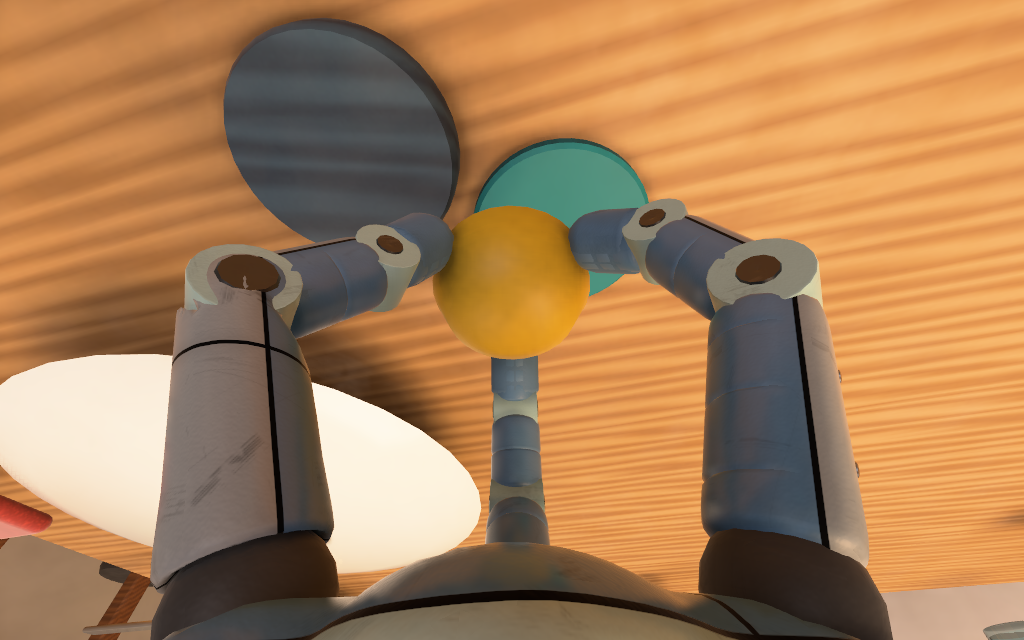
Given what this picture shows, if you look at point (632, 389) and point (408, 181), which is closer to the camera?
point (408, 181)

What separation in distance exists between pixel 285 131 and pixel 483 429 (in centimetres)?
24.7

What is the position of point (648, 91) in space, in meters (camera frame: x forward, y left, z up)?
(0.167, -0.057, 0.096)

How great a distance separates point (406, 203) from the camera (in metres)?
0.180

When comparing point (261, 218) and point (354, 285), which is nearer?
point (354, 285)

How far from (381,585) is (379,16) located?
0.183 metres

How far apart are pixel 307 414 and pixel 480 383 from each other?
0.231 m

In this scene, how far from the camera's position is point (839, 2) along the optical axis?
14.8 cm

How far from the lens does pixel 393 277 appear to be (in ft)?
0.316

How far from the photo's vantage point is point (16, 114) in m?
0.171

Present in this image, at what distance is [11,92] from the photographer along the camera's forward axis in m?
0.165

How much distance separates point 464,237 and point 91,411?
0.750ft

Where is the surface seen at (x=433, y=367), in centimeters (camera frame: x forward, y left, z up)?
(27.9, 5.5, -3.3)

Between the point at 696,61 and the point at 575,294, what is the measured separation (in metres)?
0.118

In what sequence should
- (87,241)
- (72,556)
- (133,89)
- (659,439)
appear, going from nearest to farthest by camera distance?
(133,89) → (87,241) → (659,439) → (72,556)

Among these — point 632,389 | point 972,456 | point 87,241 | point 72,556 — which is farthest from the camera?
point 72,556

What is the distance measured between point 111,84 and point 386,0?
0.122m

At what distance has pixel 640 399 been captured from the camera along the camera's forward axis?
30.4 centimetres

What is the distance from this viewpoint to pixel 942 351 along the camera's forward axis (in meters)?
0.271

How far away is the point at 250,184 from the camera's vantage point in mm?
175

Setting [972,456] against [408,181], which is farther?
[972,456]

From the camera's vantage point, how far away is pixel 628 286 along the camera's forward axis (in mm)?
233

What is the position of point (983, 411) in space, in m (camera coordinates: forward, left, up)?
(0.317, -0.376, -0.073)
